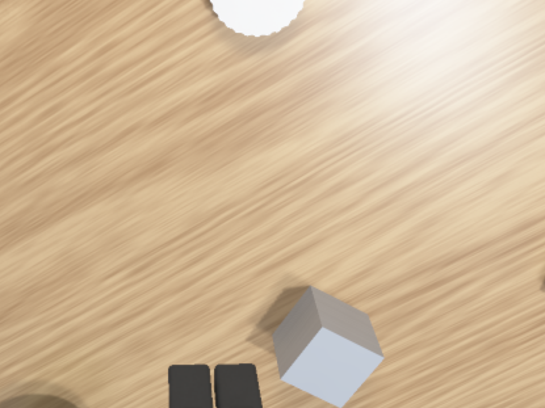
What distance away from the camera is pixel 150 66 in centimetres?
36.7

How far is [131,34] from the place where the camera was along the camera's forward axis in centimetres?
35.9

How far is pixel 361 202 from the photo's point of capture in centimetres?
41.4

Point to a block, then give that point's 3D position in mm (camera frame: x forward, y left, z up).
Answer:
(326, 346), at (405, -26, -73)

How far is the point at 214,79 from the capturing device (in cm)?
37.4
